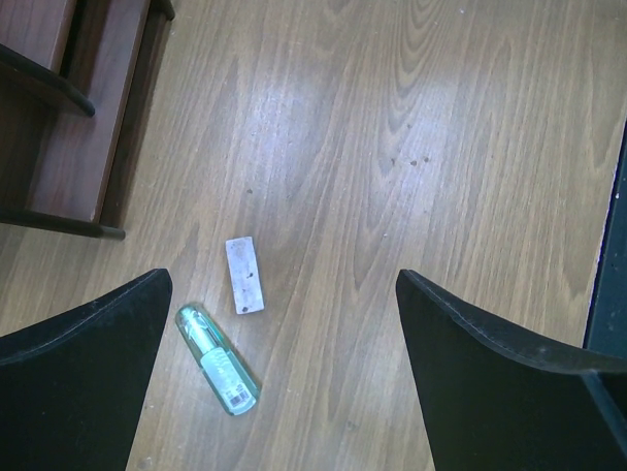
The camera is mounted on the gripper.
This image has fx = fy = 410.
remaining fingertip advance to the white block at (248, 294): 69 mm
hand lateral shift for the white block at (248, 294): left by 31 mm
